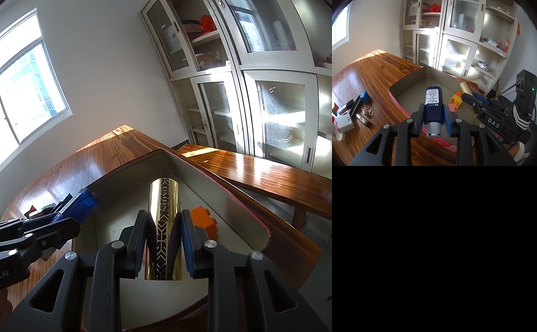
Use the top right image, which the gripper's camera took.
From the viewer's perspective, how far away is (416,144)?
14.5 centimetres

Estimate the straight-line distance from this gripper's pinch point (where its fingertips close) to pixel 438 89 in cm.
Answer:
2.9

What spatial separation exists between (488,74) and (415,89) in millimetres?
915

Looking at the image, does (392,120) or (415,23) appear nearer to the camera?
(392,120)

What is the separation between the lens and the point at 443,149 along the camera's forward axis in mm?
142

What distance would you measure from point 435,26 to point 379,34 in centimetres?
89.4

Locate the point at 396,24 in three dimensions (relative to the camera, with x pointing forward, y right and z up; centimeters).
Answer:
(96.2, -65.3, 108.6)

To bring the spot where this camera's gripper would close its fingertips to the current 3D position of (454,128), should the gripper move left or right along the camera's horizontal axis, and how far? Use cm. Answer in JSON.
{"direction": "right", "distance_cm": 2.3}

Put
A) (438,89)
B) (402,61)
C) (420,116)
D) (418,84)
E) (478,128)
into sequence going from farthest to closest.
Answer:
(402,61) > (418,84) > (438,89) > (420,116) > (478,128)

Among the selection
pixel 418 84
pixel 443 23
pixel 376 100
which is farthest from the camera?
pixel 443 23

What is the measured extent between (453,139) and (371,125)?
229 mm

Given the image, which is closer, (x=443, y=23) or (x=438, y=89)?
(x=438, y=89)

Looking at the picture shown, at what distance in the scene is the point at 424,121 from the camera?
0.098 metres

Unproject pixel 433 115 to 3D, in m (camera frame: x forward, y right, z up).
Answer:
(0.101, 0.000, -0.040)

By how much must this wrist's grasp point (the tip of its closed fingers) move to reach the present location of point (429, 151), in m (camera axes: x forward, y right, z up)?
(0.004, -0.007, -0.121)

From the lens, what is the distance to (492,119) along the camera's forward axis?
0.249 feet

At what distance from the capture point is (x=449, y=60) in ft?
3.327

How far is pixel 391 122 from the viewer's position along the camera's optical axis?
6.92 inches

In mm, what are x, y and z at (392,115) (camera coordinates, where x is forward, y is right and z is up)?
(190, -114, -87)

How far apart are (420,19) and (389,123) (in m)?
1.258

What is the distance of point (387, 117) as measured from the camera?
0.600ft

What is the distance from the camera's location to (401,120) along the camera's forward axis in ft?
0.610

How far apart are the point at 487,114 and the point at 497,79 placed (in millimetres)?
899

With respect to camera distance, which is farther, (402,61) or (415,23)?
(415,23)

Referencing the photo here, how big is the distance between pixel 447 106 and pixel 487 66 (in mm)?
1021

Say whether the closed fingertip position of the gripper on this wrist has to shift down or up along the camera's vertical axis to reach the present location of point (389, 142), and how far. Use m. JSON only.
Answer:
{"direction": "down", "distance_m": 0.019}

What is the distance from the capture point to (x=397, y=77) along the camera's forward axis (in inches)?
12.23
